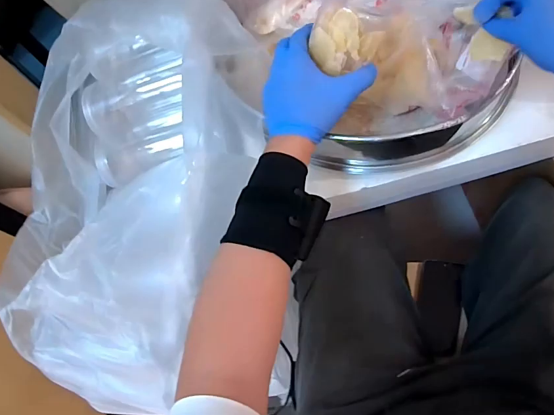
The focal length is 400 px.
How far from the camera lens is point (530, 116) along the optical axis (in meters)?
0.45

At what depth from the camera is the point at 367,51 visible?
38.9 centimetres

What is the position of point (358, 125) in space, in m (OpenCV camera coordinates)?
(0.109, -0.109, 0.525)

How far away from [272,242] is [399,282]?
267 millimetres

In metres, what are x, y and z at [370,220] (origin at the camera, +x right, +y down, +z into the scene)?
(0.128, 0.019, 0.543)

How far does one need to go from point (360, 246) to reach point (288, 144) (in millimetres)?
220

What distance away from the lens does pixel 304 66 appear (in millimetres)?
400

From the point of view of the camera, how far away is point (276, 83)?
1.351ft

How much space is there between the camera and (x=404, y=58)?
18.67 inches

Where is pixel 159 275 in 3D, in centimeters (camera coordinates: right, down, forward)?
(-10.1, 6.0, 33.6)

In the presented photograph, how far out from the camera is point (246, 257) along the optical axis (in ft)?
1.11

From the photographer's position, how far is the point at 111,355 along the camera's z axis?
32.0 centimetres

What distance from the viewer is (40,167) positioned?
17.75 inches

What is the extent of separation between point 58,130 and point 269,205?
29.4cm

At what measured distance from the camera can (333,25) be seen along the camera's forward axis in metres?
0.39
